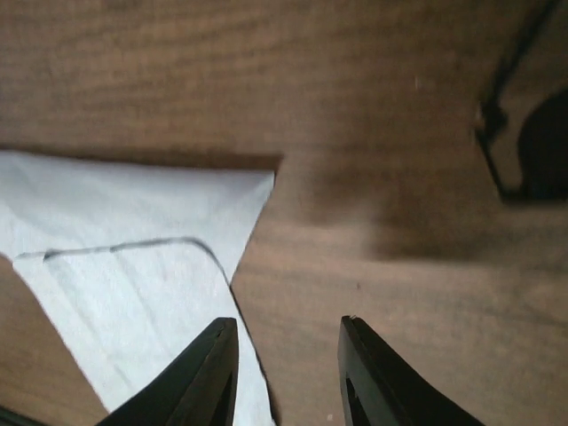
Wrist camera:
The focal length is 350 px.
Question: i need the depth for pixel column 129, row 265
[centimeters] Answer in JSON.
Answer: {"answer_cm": 15.9}

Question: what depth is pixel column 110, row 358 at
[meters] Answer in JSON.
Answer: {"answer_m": 0.205}

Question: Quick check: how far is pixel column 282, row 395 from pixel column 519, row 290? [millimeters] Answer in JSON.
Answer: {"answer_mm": 111}

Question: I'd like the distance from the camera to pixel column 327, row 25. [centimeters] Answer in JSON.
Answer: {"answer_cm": 8.8}

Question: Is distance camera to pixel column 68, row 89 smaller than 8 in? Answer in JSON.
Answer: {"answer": true}

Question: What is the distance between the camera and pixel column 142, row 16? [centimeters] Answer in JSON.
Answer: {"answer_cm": 10.4}

